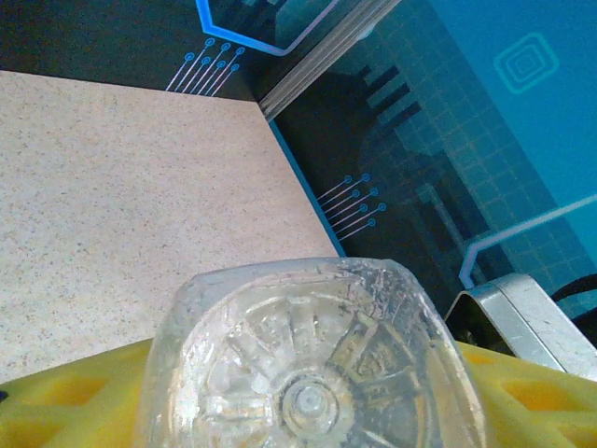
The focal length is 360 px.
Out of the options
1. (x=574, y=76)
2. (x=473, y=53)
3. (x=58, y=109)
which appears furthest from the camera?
(x=473, y=53)

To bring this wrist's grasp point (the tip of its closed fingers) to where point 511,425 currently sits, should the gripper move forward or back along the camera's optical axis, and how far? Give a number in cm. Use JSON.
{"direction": "back", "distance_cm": 3.6}

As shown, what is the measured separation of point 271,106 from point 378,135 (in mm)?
269

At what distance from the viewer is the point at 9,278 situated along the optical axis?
0.37m

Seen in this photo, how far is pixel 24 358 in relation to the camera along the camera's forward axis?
348 millimetres

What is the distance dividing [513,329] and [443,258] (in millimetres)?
659

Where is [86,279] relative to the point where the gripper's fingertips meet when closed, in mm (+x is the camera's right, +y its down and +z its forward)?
(-249, 31, 327)

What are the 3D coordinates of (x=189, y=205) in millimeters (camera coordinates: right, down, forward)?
(-174, -28, 580)

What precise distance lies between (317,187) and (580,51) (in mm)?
530

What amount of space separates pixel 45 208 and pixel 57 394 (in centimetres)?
43.8

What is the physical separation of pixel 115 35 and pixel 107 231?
0.27 m

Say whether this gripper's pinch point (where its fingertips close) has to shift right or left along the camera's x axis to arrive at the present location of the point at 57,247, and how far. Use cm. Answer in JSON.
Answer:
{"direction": "left", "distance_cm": 27.8}

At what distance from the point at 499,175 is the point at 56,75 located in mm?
726

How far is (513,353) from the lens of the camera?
0.11 metres

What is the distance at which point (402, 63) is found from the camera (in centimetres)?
70.3

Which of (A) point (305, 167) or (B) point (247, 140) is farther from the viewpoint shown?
(A) point (305, 167)

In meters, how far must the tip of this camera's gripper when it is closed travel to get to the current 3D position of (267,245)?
0.58

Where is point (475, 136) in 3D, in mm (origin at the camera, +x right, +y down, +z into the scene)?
(321, -157, 655)

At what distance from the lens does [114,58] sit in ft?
1.76

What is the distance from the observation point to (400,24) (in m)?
0.69

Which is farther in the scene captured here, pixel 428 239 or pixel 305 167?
pixel 305 167

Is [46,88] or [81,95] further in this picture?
[81,95]

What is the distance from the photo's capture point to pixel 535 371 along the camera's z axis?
0.07 meters

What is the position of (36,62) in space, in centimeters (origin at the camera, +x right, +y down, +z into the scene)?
(-34.7, -21.4, 47.7)

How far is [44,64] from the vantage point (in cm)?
48.6

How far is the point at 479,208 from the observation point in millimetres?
673

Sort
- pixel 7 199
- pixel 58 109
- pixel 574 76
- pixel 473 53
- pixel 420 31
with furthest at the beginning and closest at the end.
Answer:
pixel 420 31, pixel 473 53, pixel 574 76, pixel 58 109, pixel 7 199
